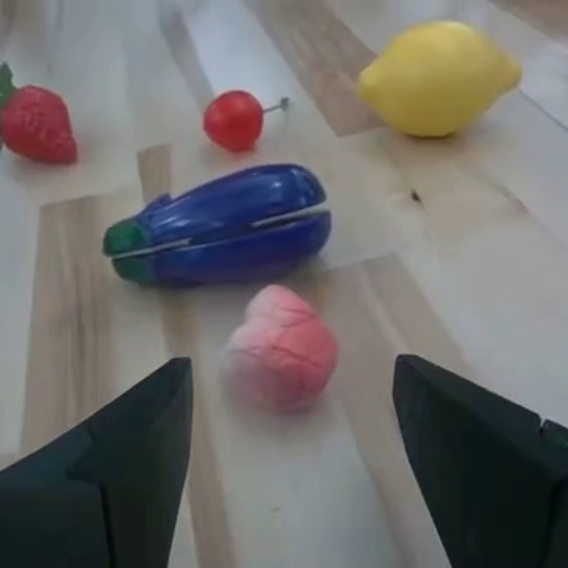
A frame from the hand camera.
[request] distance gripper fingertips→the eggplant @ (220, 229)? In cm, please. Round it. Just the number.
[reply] 6
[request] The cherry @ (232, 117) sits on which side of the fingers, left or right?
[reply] left
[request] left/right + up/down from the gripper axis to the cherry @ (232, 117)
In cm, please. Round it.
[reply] 2 left, 5 up
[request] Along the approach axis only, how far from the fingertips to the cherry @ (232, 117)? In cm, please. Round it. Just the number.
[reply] 13
